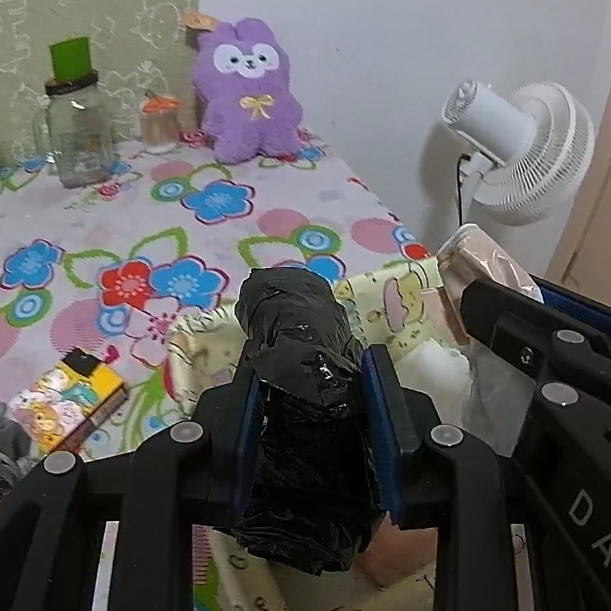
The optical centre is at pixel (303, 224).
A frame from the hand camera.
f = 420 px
### Report x, y, z in cm for the purple plush bunny, relative to the camera, with axes x right, y down, z forward.
-9.5, -22.7, 52.2

